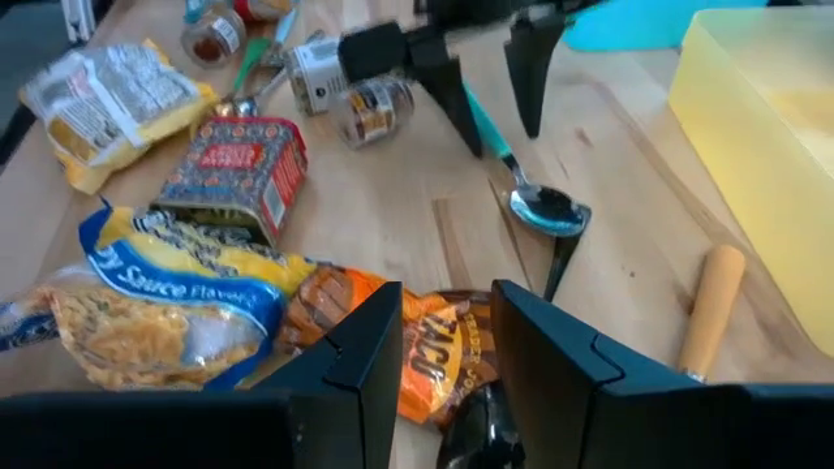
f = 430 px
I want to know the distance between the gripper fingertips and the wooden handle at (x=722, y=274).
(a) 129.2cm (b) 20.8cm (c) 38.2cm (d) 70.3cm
b
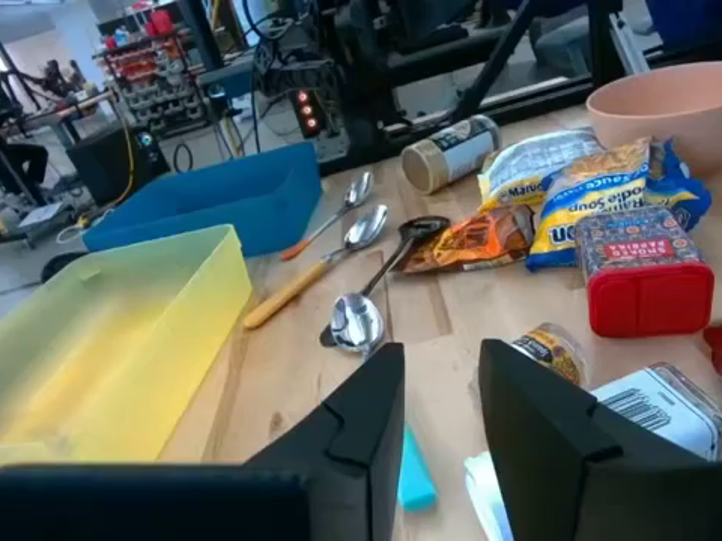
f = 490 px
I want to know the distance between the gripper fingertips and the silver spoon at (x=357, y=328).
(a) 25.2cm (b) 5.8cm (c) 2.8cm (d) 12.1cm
a
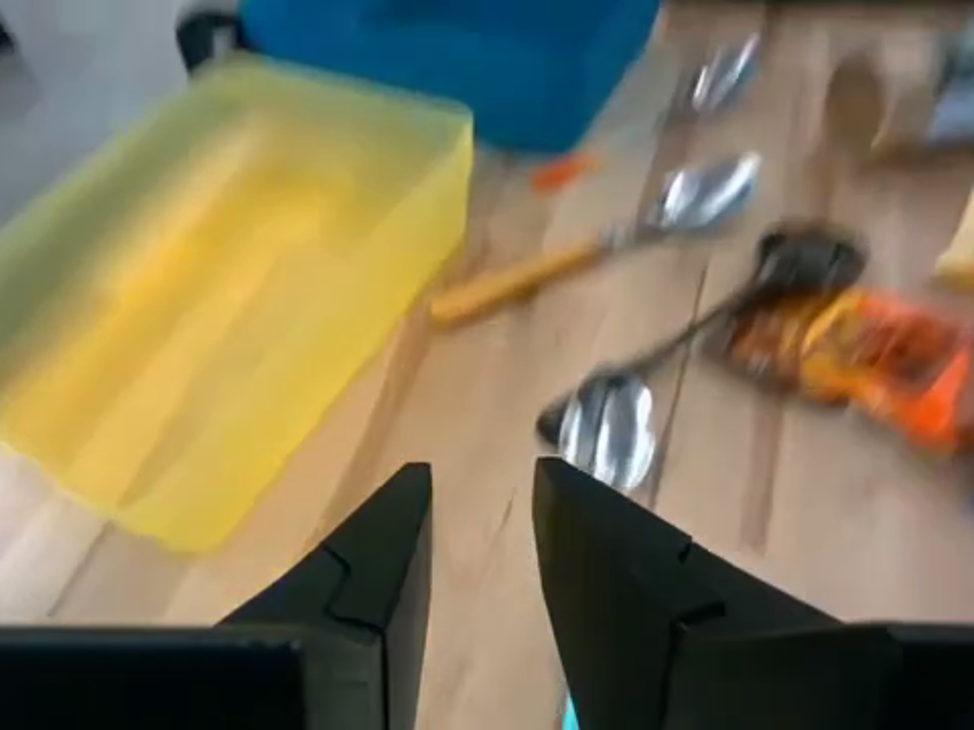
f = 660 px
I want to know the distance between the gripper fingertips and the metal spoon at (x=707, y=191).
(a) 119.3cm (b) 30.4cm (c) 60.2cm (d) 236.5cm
b
